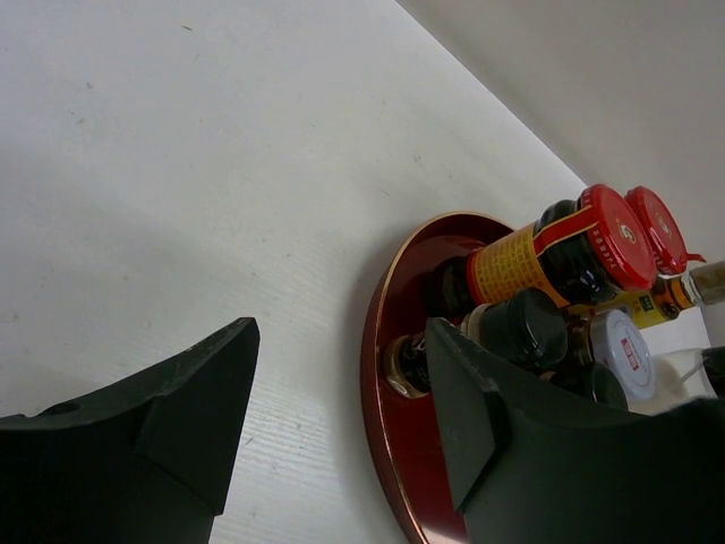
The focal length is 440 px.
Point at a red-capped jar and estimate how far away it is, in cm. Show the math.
Location: (663, 232)
Edge pixels: (630, 192), (684, 270)
Size in pixels = √((684 − 630)² + (270 − 192)²) = 95 px
Actual size ≈ 6.4 cm
Distance from the camera = focal length × actual size ÷ size in pixels = 440 × 6.4 ÷ 95 = 29.6 cm
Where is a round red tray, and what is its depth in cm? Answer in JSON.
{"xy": [401, 427], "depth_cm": 27.4}
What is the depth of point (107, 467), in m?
0.060
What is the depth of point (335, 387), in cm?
26.0
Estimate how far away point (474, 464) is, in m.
0.092
